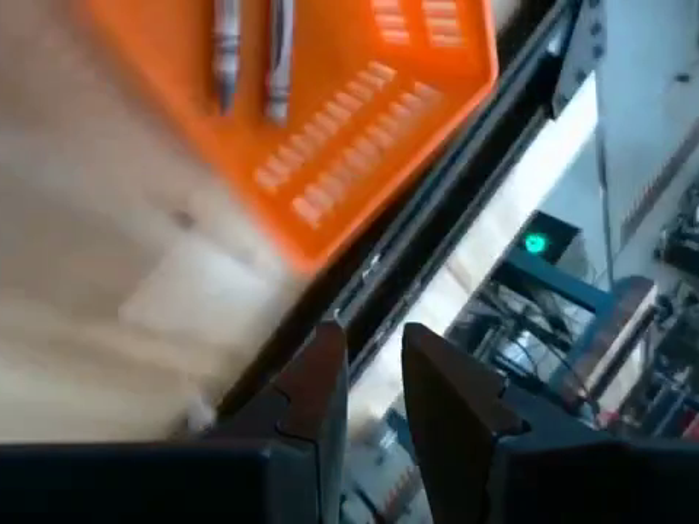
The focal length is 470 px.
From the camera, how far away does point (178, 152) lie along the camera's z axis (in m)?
0.177

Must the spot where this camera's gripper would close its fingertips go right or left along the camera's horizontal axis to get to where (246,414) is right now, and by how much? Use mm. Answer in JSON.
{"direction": "left", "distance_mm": 22}

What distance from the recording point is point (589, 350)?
3.618 ft

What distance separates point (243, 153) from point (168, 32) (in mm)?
51

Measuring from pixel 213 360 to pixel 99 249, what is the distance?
89 mm

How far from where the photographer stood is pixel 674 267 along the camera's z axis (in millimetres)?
4609

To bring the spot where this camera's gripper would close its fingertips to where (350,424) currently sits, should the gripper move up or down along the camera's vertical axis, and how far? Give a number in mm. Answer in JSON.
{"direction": "down", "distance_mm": 104}

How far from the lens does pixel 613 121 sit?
2.743 m

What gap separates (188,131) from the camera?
0.176 m

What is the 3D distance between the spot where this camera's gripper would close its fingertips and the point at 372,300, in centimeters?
18.4

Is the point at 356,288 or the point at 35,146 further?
the point at 356,288

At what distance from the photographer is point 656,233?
4.563m

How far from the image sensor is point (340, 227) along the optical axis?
0.174m

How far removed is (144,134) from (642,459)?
0.172 meters

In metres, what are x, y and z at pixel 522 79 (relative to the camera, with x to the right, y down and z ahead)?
(0.102, -0.109, 0.282)

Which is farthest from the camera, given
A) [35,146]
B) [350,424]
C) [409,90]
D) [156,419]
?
[350,424]

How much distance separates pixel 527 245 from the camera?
68.17 inches

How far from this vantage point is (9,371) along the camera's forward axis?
0.171m

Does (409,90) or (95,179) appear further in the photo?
(409,90)

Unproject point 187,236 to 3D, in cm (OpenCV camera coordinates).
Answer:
(-6.8, -1.1, 19.6)

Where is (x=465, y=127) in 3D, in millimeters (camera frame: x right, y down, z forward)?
(66, -77, 271)

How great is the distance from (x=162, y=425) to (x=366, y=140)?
173 mm

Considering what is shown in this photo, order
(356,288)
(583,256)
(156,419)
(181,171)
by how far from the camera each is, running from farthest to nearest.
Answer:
(583,256), (356,288), (156,419), (181,171)

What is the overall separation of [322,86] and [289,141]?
2.9cm

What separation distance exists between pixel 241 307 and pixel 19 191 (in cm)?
11.3

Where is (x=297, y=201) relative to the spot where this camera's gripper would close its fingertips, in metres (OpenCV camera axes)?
(-0.027, -0.042, 0.072)
